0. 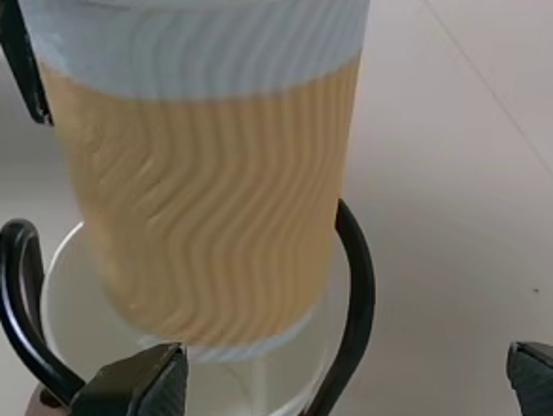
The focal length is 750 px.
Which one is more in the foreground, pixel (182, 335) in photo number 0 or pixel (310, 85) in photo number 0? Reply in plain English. Should be pixel (310, 85) in photo number 0.
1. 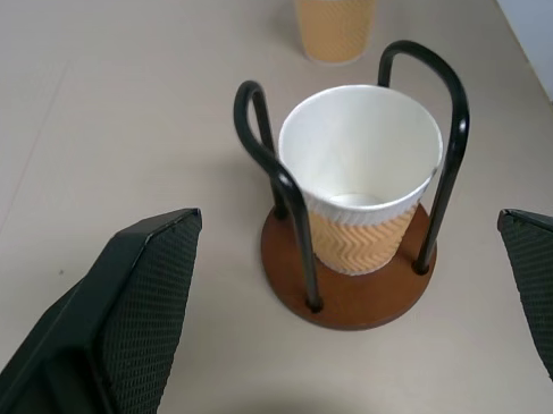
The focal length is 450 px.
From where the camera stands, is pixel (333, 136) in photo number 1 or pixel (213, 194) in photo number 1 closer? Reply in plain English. Pixel (333, 136) in photo number 1, I think.
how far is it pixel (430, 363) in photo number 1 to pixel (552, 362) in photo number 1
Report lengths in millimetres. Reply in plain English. It's about 171 millimetres.
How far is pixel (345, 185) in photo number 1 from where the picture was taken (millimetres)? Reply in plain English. About 272 millimetres.
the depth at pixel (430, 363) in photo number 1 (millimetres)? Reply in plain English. The camera is 240 millimetres from pixel (430, 363) in photo number 1.
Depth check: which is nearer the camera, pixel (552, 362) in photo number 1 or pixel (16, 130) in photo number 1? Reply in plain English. Closer: pixel (552, 362) in photo number 1
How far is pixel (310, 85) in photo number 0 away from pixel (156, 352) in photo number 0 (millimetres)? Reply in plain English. Around 63 millimetres, point to point.
